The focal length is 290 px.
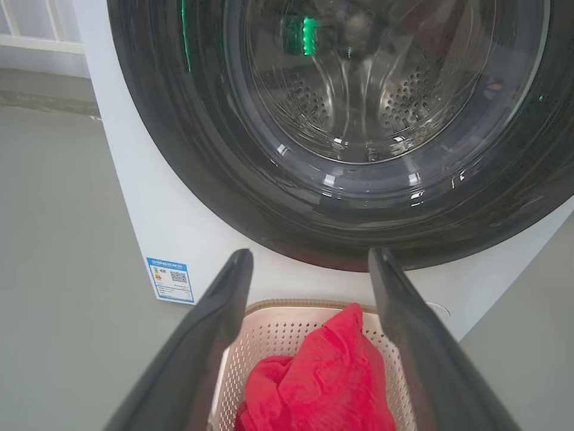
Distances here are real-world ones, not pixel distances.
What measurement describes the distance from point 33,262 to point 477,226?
81.6 centimetres

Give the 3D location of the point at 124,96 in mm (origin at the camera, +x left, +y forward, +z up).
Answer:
(181, 332, 132)

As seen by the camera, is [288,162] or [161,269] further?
[161,269]

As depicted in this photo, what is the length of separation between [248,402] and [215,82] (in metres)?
0.366

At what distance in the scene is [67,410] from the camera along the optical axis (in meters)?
0.434

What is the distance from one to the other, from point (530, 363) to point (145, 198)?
0.745 meters

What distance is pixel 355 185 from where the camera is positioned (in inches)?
14.15

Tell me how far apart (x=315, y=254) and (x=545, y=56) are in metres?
0.308

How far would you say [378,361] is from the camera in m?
0.371

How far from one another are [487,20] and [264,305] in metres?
0.427

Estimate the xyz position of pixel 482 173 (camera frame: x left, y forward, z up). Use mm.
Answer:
(-212, 298, 45)

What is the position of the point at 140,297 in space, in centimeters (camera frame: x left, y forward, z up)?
(28.4, 59.1, -15.9)

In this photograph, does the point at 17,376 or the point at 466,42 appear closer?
the point at 466,42

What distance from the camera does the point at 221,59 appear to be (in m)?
0.294

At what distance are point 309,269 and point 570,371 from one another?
0.566 m

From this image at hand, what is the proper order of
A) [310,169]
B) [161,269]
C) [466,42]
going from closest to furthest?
[466,42], [310,169], [161,269]

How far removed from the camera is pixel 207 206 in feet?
1.218

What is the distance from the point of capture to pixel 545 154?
0.846 feet

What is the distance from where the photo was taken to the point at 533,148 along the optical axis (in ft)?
0.858

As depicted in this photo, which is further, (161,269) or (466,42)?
(161,269)

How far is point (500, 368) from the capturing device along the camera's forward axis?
51.5 centimetres

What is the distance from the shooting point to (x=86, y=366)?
486 mm

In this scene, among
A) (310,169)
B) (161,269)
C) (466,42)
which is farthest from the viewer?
(161,269)
